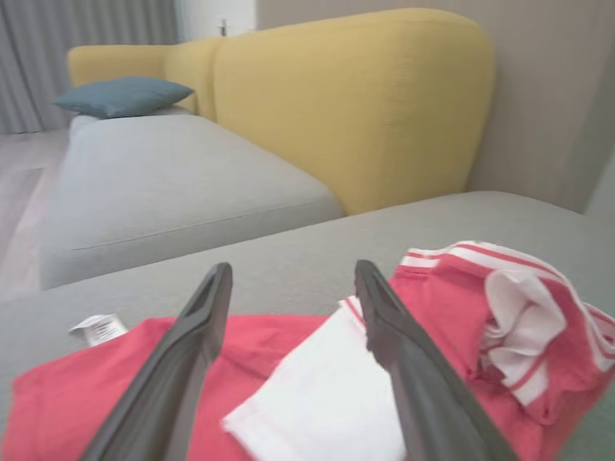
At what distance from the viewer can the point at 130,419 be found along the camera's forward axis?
0.174 feet

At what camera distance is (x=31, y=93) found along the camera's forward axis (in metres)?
2.677

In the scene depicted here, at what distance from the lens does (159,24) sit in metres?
2.996

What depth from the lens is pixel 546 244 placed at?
1.361 ft

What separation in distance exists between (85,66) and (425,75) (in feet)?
8.411

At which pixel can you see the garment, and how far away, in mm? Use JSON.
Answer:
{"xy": [528, 320], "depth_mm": 184}

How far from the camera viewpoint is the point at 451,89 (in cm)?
61.5

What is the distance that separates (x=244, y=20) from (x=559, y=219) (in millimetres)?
1836

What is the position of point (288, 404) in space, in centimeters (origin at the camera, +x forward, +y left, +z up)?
(17.8, 1.1, -10.2)

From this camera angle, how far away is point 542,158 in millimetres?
659

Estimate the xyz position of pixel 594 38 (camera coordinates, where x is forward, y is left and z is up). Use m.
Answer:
(0.552, -0.500, 0.335)

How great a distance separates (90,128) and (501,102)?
1.313m

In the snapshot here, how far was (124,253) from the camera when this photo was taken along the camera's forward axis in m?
0.468

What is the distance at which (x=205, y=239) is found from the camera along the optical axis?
0.528 metres

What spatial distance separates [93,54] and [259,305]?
9.042 ft

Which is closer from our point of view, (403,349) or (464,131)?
(403,349)

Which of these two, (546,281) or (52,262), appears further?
(52,262)

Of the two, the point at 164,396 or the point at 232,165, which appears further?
the point at 232,165
